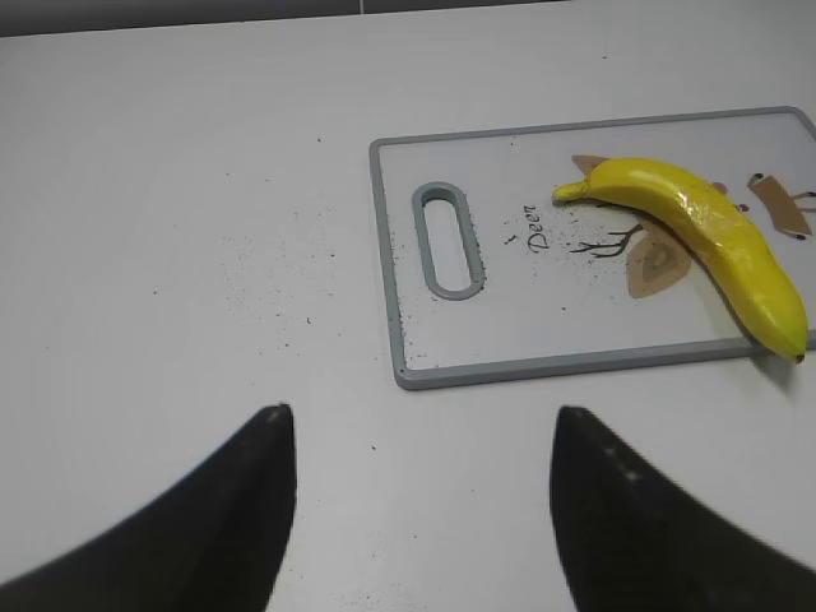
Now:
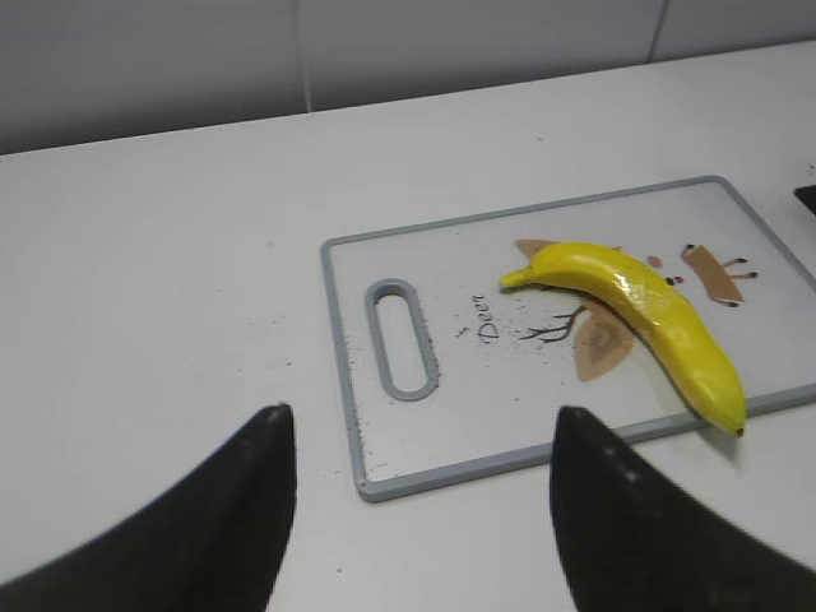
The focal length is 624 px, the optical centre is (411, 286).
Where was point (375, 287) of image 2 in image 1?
[423, 189]
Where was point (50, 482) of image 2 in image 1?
[89, 343]
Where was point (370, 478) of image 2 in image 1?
[409, 366]
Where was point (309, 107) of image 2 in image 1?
[361, 9]
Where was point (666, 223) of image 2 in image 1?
[734, 151]
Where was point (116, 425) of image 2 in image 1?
[157, 296]
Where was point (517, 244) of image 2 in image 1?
[574, 159]
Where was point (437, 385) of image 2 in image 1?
[483, 288]
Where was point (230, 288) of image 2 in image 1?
[275, 178]
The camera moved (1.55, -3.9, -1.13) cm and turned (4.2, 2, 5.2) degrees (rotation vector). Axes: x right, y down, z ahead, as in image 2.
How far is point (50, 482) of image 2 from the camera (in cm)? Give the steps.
In image 1: (89, 343)
Lens distortion: small
With the camera's turn undone = (89, 343) rotated by (-4.2, -2, -5.2) degrees = (66, 422)
Disparity in y = 422 − 482 = -60 px
Pixels from centre = 422 − 286 = 136 px
Depth = (focal length × move down − pixels from centre × move ahead) / disparity = (624 × (-3.9) − 136 × (-1.13)) / (-60) = (-2433.6 − (-153.68)) / (-60) = -2279.92 / (-60) = 38.0 cm
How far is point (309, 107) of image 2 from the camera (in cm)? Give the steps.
In image 1: (361, 9)
Lens distortion: small
With the camera's turn undone = (361, 9) rotated by (-4.2, -2, -5.2) degrees = (319, 68)
Disparity in y = 68 − 107 = -39 px
Pixels from centre = 68 − 286 = -218 px
Depth = (focal length × move down − pixels from centre × move ahead) / disparity = (624 × (-3.9) − (-218) × (-1.13)) / (-39) = (-2433.6 − 246.34) / (-39) = -2679.94 / (-39) = 68.7 cm
